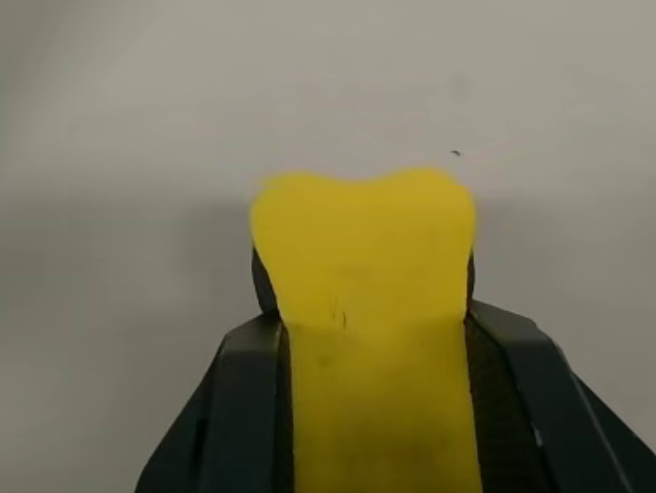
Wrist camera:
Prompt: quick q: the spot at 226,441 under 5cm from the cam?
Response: No.

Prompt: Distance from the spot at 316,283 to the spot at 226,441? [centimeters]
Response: Approx. 3.4cm.

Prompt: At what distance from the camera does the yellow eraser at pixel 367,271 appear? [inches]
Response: Approx. 3.8in.

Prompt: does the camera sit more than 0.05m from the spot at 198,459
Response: Yes.

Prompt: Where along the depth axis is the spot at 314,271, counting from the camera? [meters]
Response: Approx. 0.097m.

